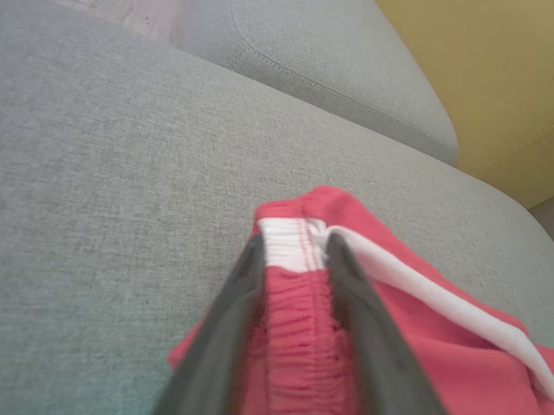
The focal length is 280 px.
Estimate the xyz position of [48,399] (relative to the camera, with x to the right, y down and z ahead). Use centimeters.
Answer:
(-6.9, 5.8, 8.3)

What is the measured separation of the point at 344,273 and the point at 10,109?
161 millimetres

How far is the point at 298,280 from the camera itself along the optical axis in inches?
3.45

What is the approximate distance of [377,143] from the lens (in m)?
0.313

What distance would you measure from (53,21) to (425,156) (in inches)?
15.51

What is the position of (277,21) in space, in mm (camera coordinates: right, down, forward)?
(2, -279, 430)

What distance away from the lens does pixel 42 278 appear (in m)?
0.100

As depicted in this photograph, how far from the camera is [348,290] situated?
7.8 centimetres

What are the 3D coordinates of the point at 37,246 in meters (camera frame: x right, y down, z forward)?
(-0.086, 0.014, 0.104)

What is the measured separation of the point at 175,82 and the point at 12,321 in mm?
165

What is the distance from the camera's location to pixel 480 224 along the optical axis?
311 mm

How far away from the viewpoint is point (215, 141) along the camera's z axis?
0.585 feet

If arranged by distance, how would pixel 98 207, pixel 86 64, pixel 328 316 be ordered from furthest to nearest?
pixel 86 64 → pixel 98 207 → pixel 328 316

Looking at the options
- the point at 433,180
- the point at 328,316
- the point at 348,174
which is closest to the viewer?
the point at 328,316

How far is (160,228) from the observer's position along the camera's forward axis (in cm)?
12.9

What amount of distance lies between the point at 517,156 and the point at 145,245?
0.737 meters

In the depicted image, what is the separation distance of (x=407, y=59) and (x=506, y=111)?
263 mm

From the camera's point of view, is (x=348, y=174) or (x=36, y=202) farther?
(x=348, y=174)

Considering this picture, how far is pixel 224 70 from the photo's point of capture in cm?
25.0

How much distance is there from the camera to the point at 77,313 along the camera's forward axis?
3.87 inches

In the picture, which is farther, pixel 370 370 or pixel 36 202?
pixel 36 202

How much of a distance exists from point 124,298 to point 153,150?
0.079 meters

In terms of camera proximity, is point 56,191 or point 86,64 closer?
point 56,191
